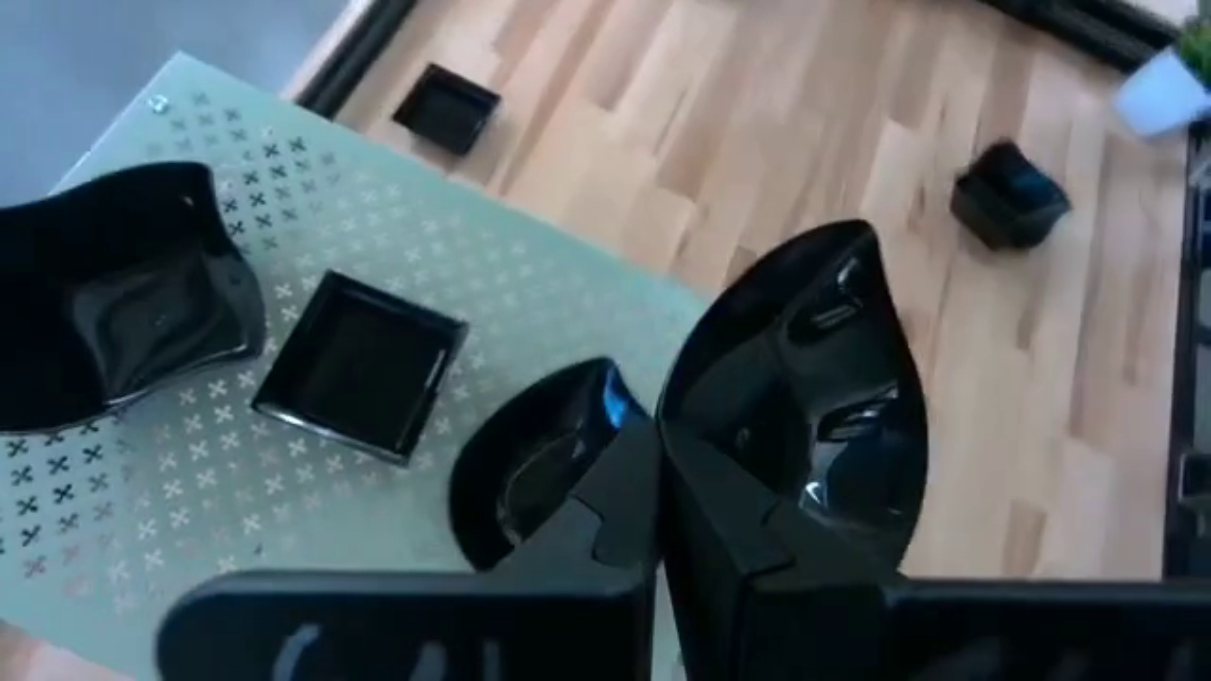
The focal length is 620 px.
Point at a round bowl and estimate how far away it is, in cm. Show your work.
Position in the image: (540, 464)
Opposite edges: (455, 531), (618, 368)
Size in the image = √((618 − 455)² + (531 − 368)²) = 231 px
Real size ≈ 8.8 cm
Depth = focal length × real size ÷ size in the image = 620 × 8.8 ÷ 231 = 23.6 cm
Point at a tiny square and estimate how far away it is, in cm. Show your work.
Position in the image: (360, 364)
Opposite edges: (288, 338), (436, 396)
Size in the image = √((436 − 288)² + (396 − 338)²) = 159 px
Real size ≈ 6.2 cm
Depth = focal length × real size ÷ size in the image = 620 × 6.2 ÷ 159 = 24.2 cm
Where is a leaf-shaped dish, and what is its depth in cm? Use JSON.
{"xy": [812, 379], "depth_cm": 12.3}
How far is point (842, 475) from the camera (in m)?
0.13
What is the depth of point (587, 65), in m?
0.51
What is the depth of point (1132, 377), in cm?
52.5
